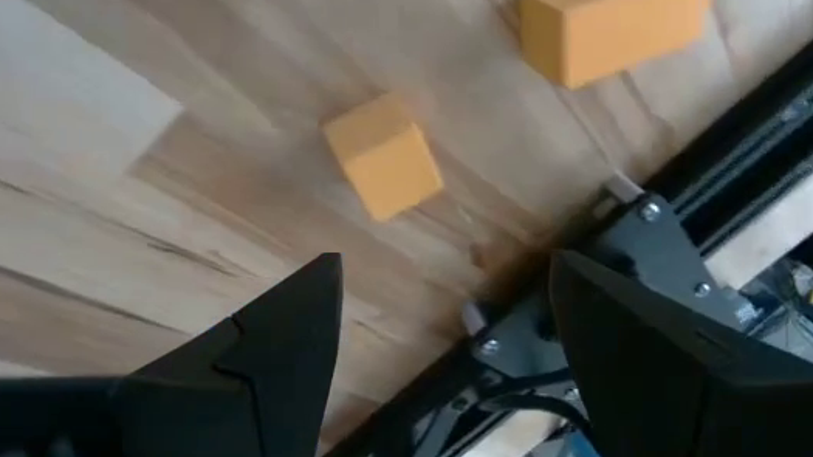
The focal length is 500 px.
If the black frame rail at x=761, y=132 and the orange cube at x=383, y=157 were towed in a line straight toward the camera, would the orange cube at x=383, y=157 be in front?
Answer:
yes
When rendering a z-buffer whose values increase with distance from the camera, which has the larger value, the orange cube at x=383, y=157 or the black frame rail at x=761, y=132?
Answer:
the black frame rail
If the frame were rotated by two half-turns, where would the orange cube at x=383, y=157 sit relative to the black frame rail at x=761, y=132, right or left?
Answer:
left
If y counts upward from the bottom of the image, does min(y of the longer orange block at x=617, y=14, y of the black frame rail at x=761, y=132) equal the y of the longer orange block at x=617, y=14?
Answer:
no
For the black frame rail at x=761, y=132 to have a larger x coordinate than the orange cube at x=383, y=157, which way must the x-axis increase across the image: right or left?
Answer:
right
